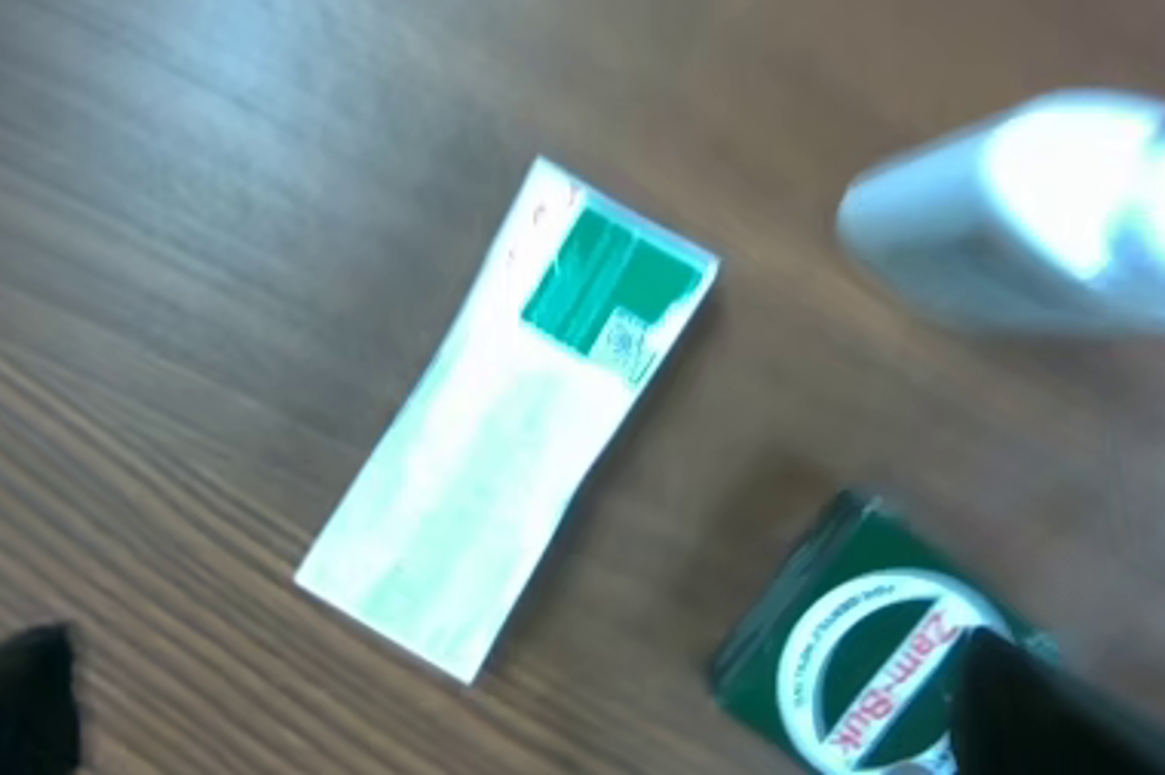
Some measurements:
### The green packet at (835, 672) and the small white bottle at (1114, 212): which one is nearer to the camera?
the small white bottle

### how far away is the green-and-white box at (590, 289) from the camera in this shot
approx. 24.1 centimetres

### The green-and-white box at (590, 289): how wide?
approx. 4.6 centimetres

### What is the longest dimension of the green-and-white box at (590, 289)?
approx. 12.0 centimetres

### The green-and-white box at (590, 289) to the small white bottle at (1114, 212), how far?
approx. 11.2 centimetres

